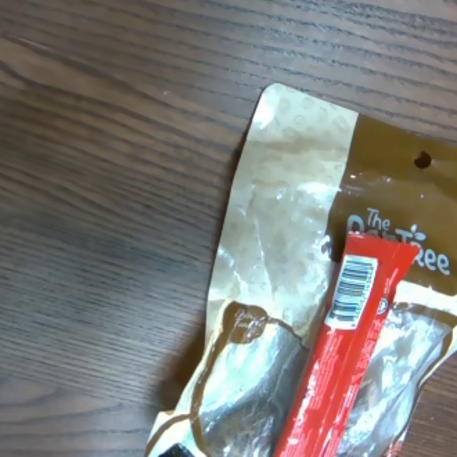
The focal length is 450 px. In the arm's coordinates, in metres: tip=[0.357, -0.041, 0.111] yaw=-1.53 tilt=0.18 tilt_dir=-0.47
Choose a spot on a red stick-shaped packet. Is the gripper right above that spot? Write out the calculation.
Red stick-shaped packet: pixel (378, 258)
Spot straight below the gripper: (198, 205)
Gap right in the picture ≈ 0.075 m
Gap up in the picture ≈ -0.014 m
Picture right, in the arm's axes = (cos(yaw), sin(yaw)) = (cos(-1.53), sin(-1.53)) = (0.041, -0.999)
Picture up, in the arm's axes = (-sin(yaw), cos(yaw)) = (0.999, 0.041)
Move = gap right · picture right + gap up · picture up = 0.075 · (0.041, -0.999) + (-0.014) · (0.999, 0.041) = (-0.011, -0.075) m
Goal = tip + move = (0.357, -0.041) + (-0.011, -0.075) = (0.346, -0.116) m
Distance to move = √((-0.011)² + (-0.075)²) = 0.076 m
Lined up (within 0.02 m)? 0.076 ≥ 0.02, so no
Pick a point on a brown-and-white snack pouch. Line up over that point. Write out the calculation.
Brown-and-white snack pouch: pixel (338, 173)
Spot straight below the gripper: (198, 205)
Gap right in the picture ≈ 0.062 m
Gap up in the picture ≈ 0.017 m
Picture right, in the arm's axes = (cos(yaw), sin(yaw)) = (cos(-1.53), sin(-1.53)) = (0.041, -0.999)
Picture up, in the arm's axes = (-sin(yaw), cos(yaw)) = (0.999, 0.041)
Move = gap right · picture right + gap up · picture up = 0.062 · (0.041, -0.999) + 0.017 · (0.999, 0.041) = (0.020, -0.061) m
Goal = tip + move = (0.357, -0.041) + (0.020, -0.061) = (0.377, -0.102) m
Distance to move = √(0.020² + (-0.061)²) = 0.064 m
Already lined up (within 0.02 m)? 0.064 ≥ 0.02, so no
